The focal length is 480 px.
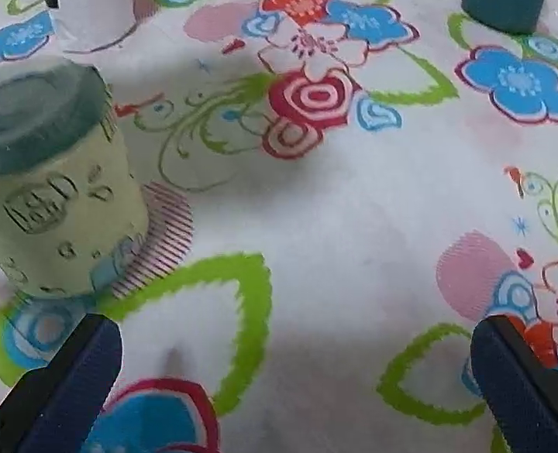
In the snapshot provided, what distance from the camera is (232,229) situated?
189mm

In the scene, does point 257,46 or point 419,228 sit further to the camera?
point 257,46

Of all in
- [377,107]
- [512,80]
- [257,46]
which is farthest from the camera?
[257,46]

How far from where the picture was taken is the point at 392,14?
31.3 cm

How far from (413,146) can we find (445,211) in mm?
41

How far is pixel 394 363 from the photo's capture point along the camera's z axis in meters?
0.150

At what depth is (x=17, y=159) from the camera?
0.121 meters

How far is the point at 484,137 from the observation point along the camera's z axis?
0.220 m

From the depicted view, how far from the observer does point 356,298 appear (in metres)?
0.166

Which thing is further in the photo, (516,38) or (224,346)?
(516,38)

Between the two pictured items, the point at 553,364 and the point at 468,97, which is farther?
the point at 468,97

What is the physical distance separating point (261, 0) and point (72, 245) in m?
0.261

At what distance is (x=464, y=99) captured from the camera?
0.241m

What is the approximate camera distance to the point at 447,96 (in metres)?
0.243

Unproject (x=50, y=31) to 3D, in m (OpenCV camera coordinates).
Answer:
(-0.184, -0.152, 0.327)

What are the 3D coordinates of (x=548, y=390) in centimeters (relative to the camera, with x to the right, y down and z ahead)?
(5.2, 3.3, 7.8)

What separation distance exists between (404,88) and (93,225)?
18.0 centimetres

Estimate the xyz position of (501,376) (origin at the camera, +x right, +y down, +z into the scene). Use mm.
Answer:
(49, 35, 95)

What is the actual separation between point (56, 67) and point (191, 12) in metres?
0.211

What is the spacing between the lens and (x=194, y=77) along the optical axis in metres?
0.263

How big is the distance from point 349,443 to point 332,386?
0.066 feet

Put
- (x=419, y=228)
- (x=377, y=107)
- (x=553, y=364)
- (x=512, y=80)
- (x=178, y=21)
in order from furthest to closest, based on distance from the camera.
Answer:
(x=178, y=21) → (x=512, y=80) → (x=377, y=107) → (x=419, y=228) → (x=553, y=364)
